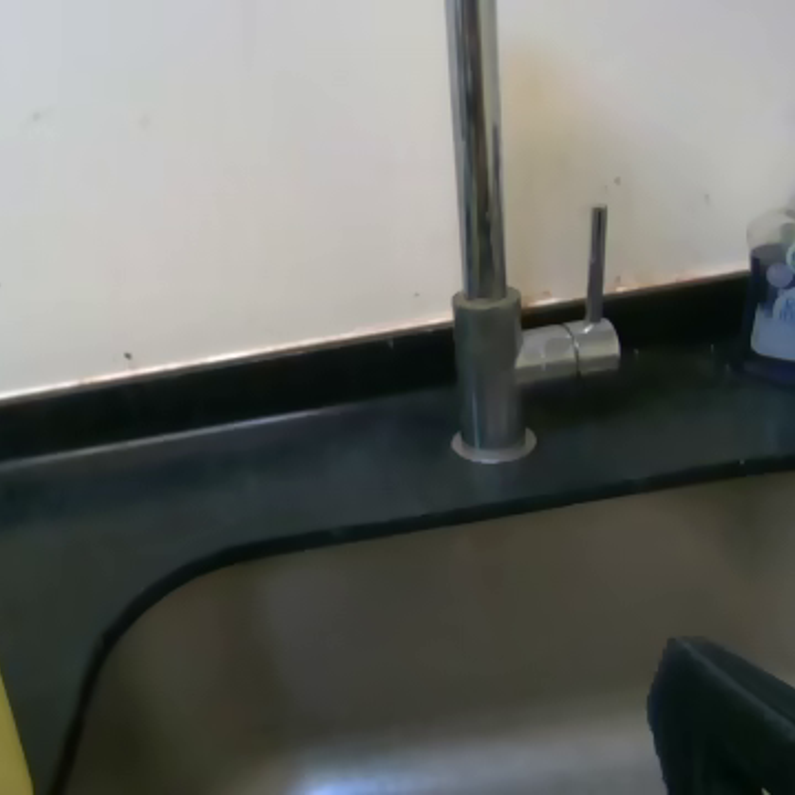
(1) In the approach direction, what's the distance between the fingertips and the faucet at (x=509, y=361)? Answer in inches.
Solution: 12.0
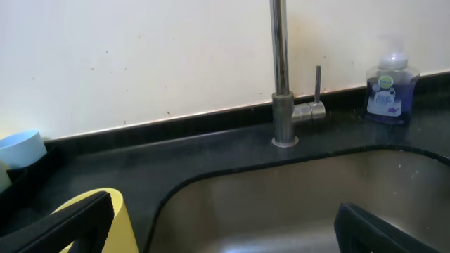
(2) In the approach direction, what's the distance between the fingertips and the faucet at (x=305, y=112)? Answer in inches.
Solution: 12.3
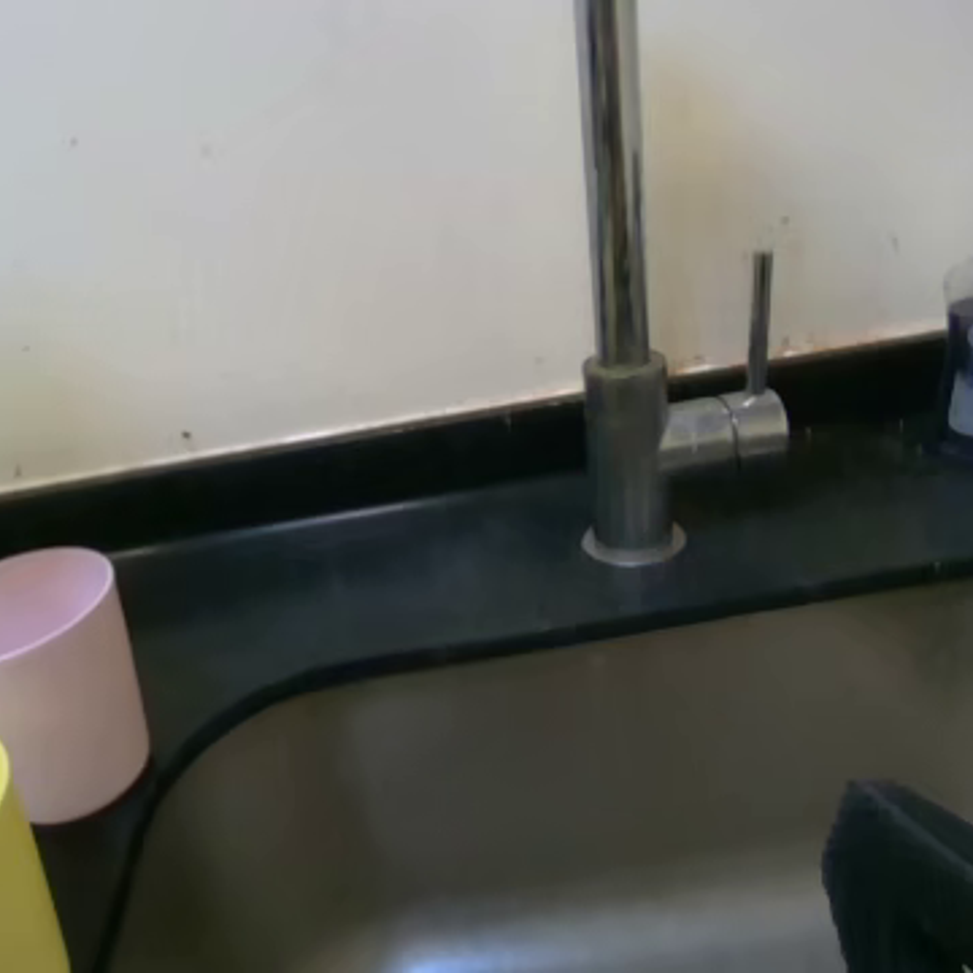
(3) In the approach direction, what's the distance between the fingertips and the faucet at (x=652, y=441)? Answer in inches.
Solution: 12.0
